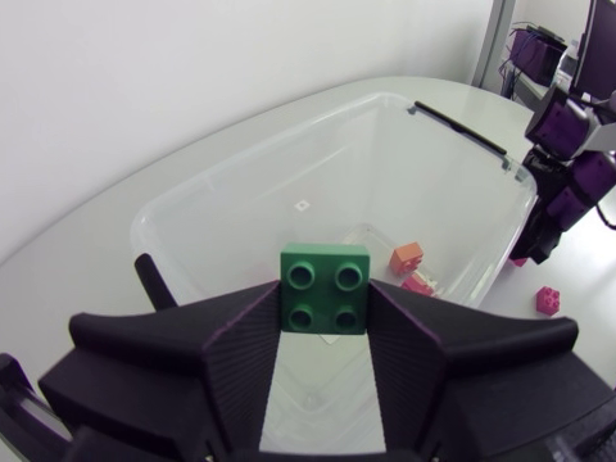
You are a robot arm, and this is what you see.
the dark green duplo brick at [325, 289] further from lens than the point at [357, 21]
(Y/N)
N
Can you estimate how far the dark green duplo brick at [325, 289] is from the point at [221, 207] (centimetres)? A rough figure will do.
14
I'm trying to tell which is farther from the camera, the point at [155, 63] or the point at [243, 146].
point at [243, 146]
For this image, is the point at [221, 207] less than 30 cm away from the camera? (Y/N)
Y
